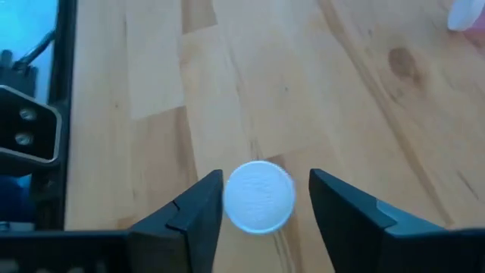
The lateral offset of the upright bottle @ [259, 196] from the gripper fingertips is 0.6 cm to the left.
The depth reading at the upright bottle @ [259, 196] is 9.2 cm.
